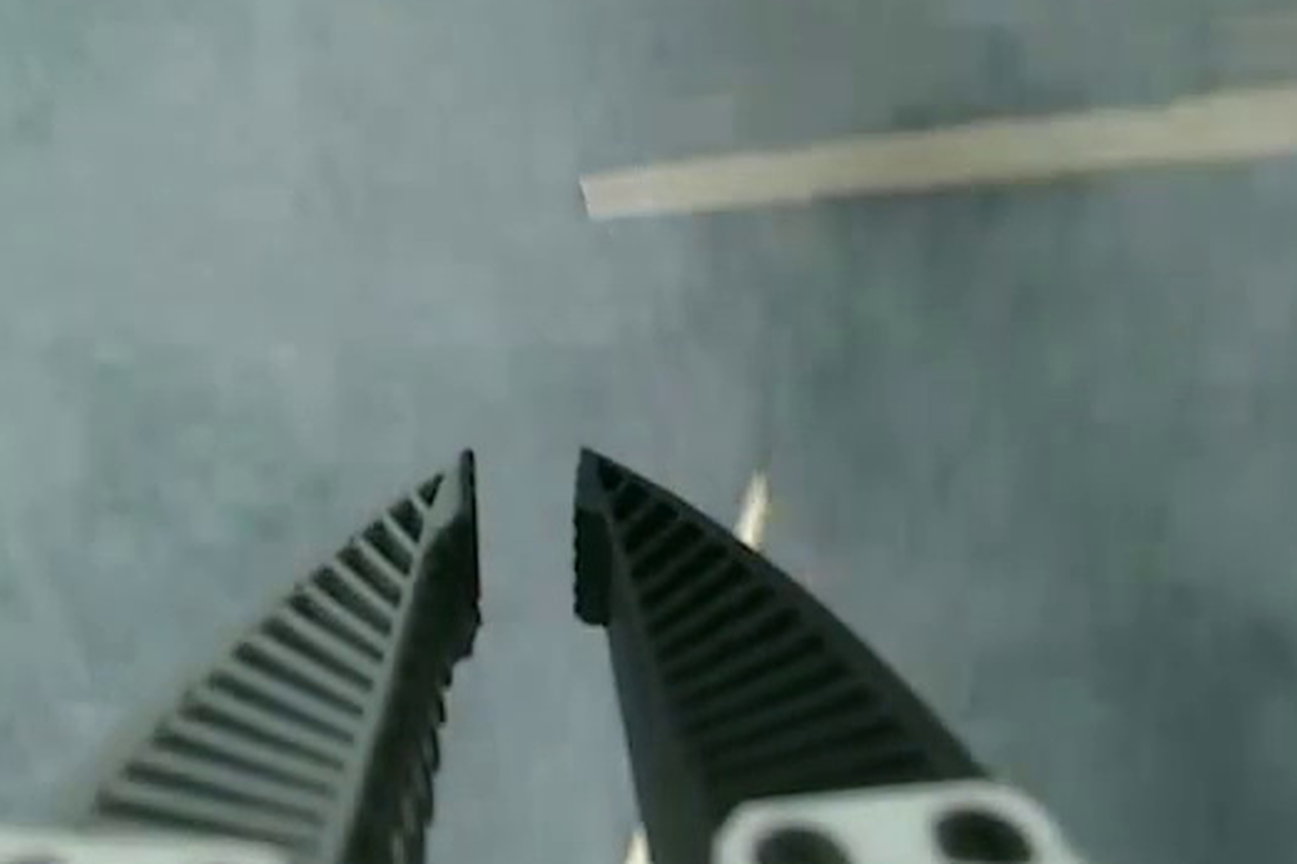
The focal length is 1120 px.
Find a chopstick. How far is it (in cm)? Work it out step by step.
Position in the image: (972, 158)
Endpoints: (973, 122), (980, 184)
Span in the image = √((980 - 973)² + (184 - 122)²) = 62 px
Physical span ≈ 1.5 cm
Depth = focal length · physical span / span in the image = 1120 · 1.5 / 62 = 27.1 cm
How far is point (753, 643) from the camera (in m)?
0.097
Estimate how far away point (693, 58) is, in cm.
28.5
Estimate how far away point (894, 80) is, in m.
0.273
